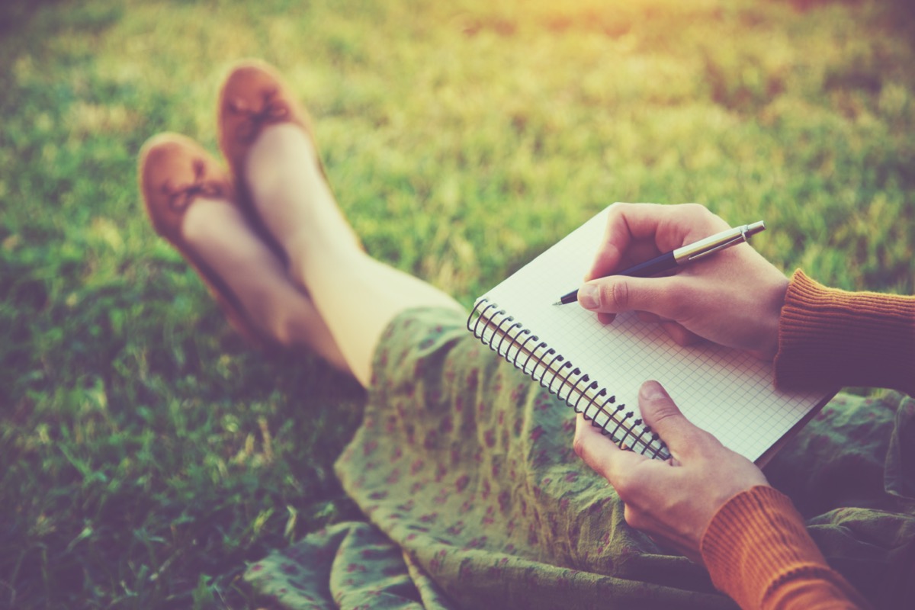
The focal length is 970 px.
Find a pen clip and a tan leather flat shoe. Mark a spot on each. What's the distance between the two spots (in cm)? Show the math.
Pen clip: pixel (721, 245), depth ≈ 56.4 cm
Tan leather flat shoe: pixel (172, 201), depth ≈ 97.2 cm
Gap across the image ≈ 44.3 cm
Depth gap = 97.2 - 56.4 = 40.8 cm
Distance = sqrt(gap across the image^2 + depth gap^2) = sqrt(44.3^2 + 40.8^2) = 60.2 cm
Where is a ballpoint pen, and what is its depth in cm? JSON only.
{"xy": [685, 253], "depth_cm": 56.9}
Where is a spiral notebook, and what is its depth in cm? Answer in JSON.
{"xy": [631, 361], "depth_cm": 57.3}
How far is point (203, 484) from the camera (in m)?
0.768
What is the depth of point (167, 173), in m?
0.982
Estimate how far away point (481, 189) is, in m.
1.118
